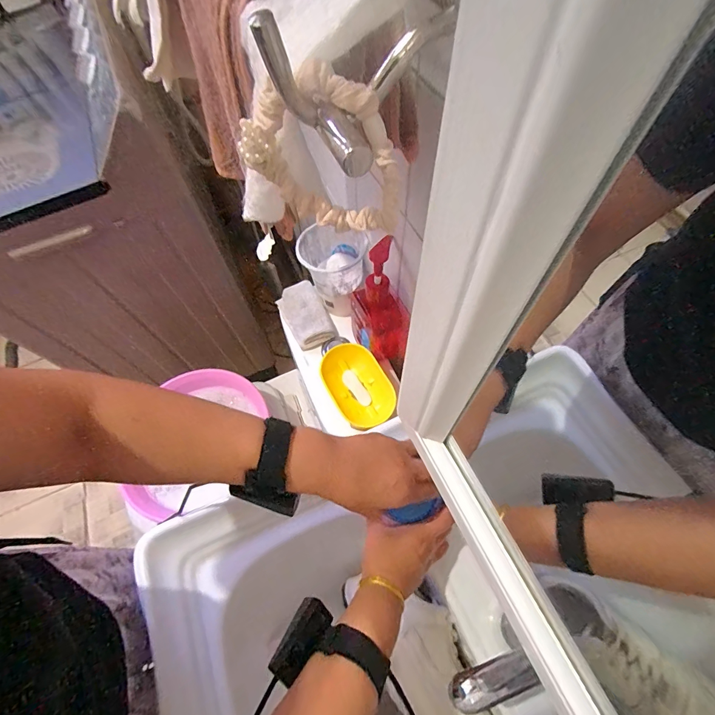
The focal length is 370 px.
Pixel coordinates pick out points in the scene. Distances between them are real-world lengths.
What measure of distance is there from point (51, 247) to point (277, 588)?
0.736 m

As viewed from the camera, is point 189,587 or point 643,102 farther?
point 189,587

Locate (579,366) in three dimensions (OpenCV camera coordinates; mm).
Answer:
(366, 14, 608)

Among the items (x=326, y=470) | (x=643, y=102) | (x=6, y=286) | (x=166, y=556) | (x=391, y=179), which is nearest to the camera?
(x=643, y=102)

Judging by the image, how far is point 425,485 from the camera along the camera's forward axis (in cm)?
40.4

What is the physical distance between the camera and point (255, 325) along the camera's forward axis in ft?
4.280

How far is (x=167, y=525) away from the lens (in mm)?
513

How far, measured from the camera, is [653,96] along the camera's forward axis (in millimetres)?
60

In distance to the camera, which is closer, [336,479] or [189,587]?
[336,479]

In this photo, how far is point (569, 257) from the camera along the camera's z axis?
1.173ft

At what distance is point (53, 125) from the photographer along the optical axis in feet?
4.612

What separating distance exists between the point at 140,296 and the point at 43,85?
107.1 cm

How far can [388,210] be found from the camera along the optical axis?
0.533 feet

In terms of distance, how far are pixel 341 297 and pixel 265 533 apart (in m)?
0.408

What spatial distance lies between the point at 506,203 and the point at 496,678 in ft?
1.435

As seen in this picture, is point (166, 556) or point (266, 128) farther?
point (166, 556)

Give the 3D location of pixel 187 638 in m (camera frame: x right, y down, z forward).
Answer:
(-0.229, 0.380, 0.500)

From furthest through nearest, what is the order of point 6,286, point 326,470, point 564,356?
point 6,286
point 564,356
point 326,470

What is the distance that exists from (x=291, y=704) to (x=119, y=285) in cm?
89.1

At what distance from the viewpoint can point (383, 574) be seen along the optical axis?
1.319 ft

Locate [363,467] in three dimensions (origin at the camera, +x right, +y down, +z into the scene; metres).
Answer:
(0.006, 0.107, 0.360)

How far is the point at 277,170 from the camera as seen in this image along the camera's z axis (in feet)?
0.526

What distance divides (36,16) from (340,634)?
73.10 inches
